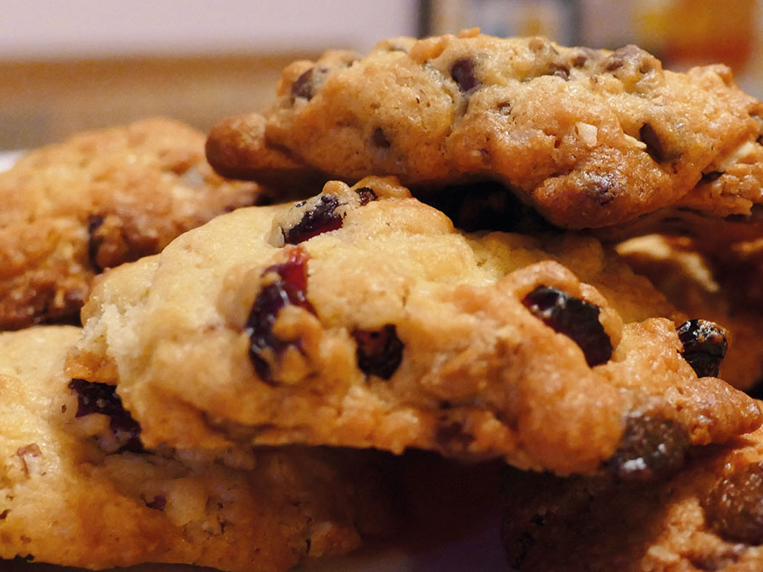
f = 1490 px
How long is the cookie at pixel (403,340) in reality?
0.069 m

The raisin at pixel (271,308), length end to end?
0.013 m

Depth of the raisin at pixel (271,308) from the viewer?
0.149 m

